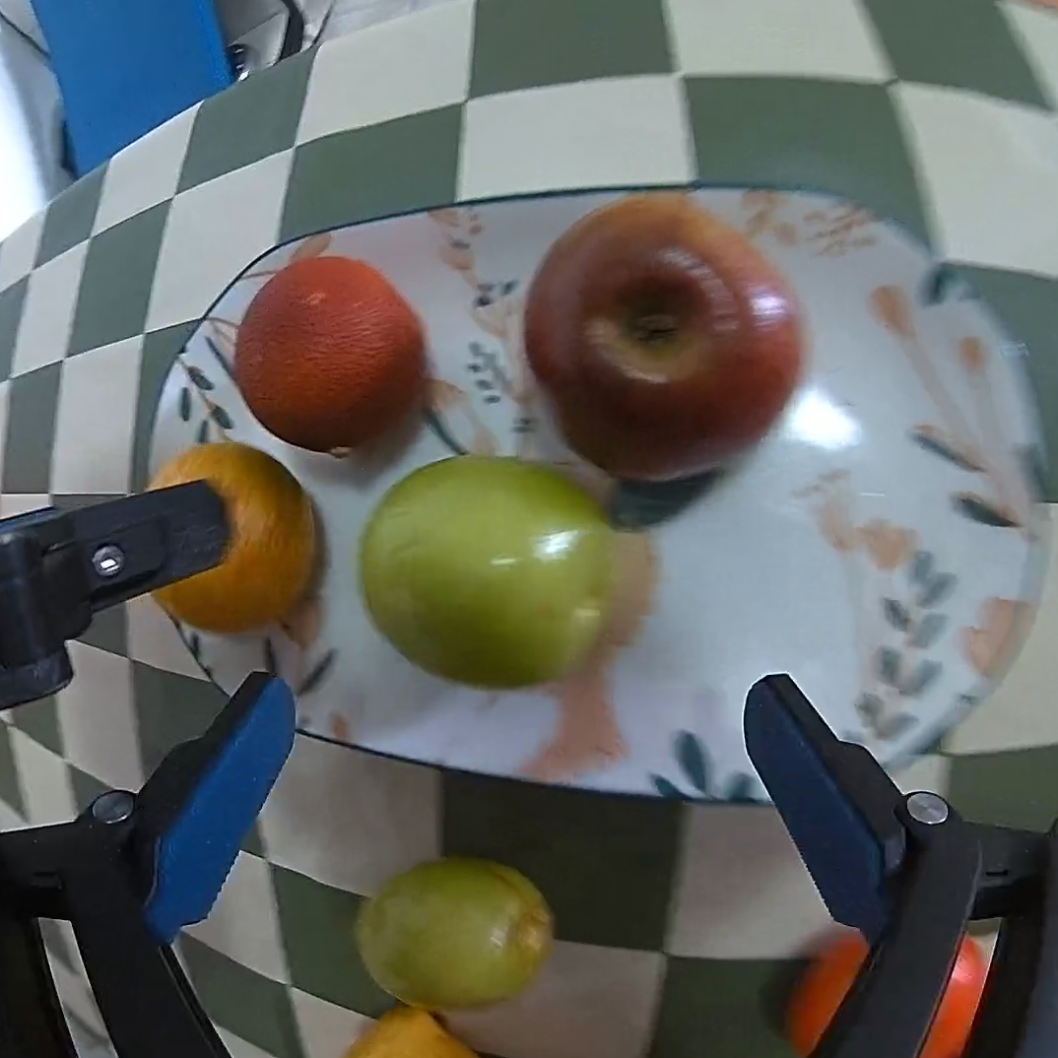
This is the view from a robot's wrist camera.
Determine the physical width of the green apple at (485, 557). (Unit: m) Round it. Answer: Approx. 0.06 meters
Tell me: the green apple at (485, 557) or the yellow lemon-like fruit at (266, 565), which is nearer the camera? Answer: The green apple
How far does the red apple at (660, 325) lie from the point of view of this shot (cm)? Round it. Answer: Approx. 11 centimeters
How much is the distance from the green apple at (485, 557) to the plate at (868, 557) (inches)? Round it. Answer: Approx. 4 inches
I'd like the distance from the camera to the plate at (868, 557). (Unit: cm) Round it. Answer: Approx. 14 centimeters
